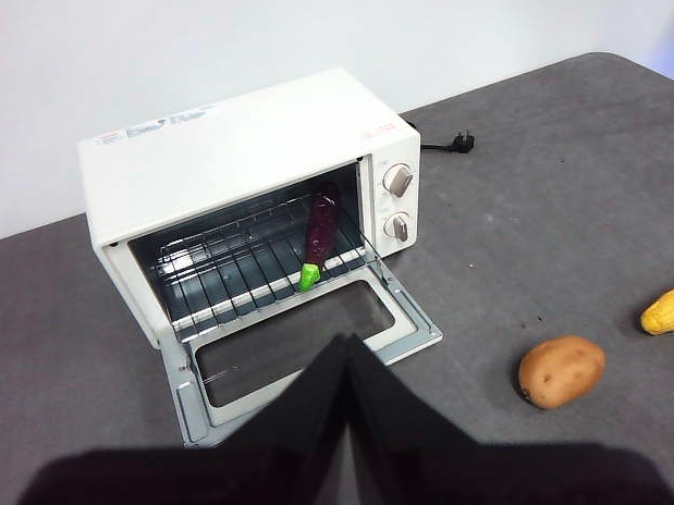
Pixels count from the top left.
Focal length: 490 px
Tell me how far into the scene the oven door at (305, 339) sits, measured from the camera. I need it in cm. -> 61.7 cm
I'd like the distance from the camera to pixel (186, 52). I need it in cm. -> 75.1 cm
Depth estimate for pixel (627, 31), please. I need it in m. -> 1.097 m
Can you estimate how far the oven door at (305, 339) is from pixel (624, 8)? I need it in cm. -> 101.0 cm
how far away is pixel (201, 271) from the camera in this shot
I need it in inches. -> 26.0 in
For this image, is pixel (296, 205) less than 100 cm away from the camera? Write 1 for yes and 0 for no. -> 1
